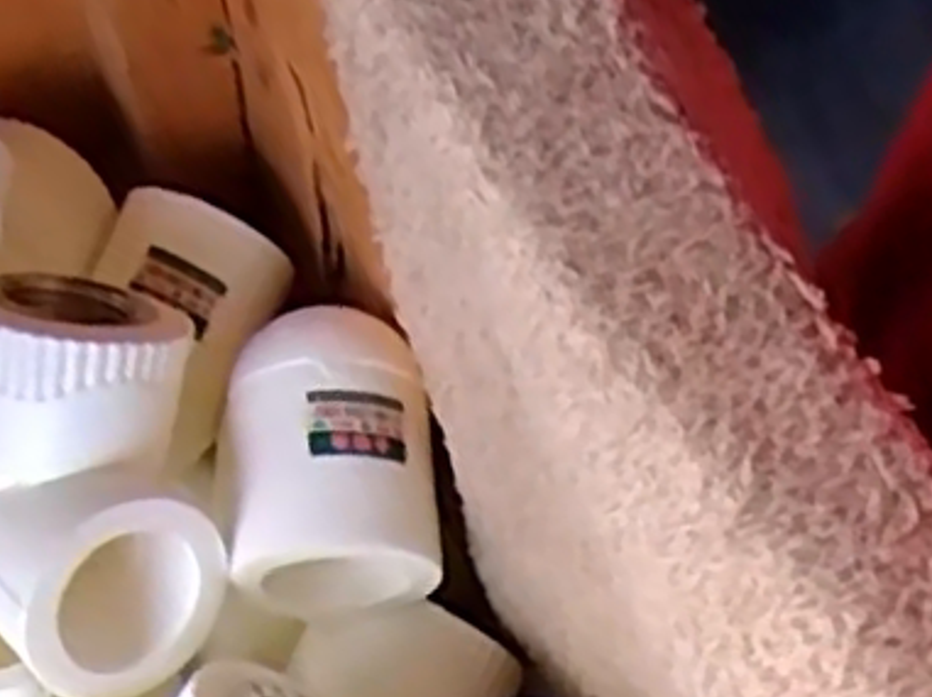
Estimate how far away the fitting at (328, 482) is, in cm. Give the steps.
Edges: (324, 306), (324, 618)
Actual span ≈ 5.3 cm
Span in the image = 618 - 306 = 312 px
Focal length ≈ 1450 px
Depth = focal length × actual span / span in the image = 1450 × 5.3 / 312 = 24.6 cm
